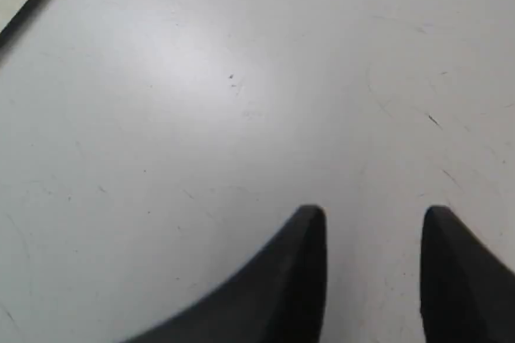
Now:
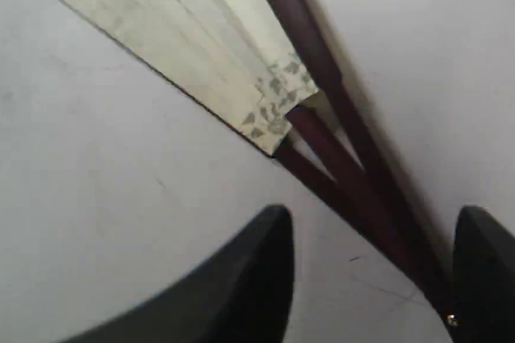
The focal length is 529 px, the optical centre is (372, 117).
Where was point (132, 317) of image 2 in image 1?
on the gripper
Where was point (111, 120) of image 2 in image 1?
out of view
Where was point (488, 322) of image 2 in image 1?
on the gripper
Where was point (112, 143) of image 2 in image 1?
out of view
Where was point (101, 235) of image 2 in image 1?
out of view
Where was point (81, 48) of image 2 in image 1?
out of view
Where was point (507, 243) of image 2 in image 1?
on the gripper
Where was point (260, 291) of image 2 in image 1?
on the gripper
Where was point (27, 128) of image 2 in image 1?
out of view
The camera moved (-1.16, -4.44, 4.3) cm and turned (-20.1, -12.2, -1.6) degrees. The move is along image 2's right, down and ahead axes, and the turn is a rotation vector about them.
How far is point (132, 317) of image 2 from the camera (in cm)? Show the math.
Same point in image 1: it moves with the camera, so can't triangulate
Estimated depth ≈ 7.0 cm
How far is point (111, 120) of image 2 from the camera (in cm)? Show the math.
Same point in image 1: out of view, so can't triangulate
Estimated depth ≈ 29.8 cm
